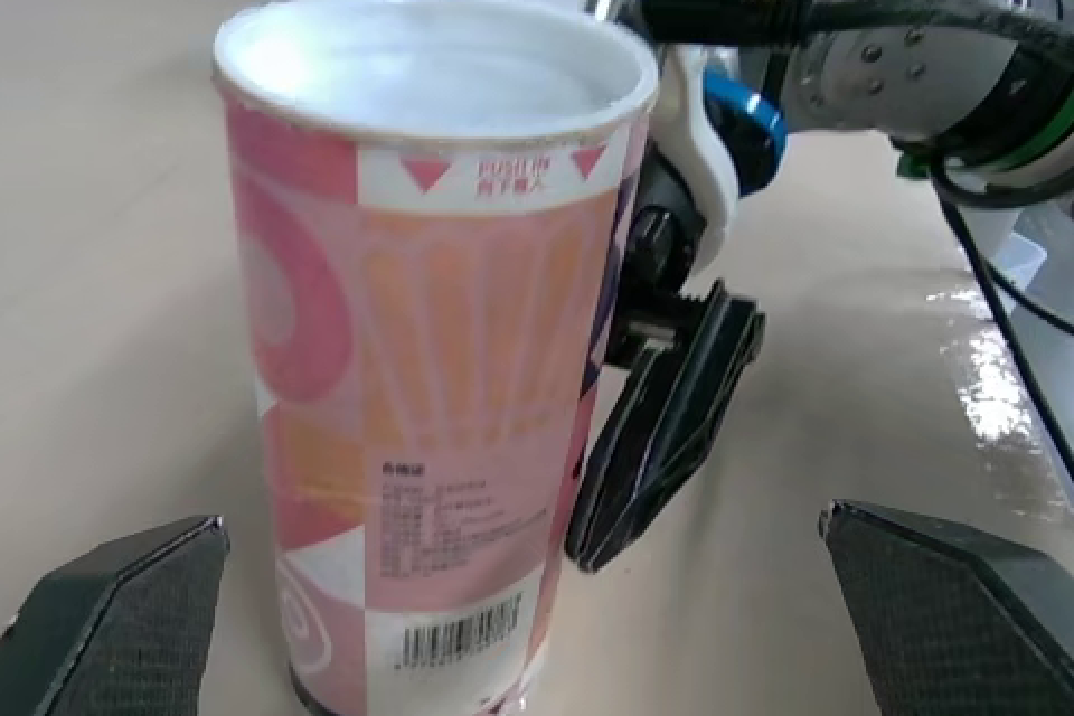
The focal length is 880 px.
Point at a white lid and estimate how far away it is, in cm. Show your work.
Location: (392, 66)
Opposite edges: (218, 67), (656, 67)
Span in pixels = 656 - 218 = 438 px
True span ≈ 6.3 cm
Distance = focal length × true span / span in pixels = 880 × 6.3 / 438 = 12.7 cm
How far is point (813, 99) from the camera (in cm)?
27.3
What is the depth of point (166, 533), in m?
0.092
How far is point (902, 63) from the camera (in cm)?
25.8
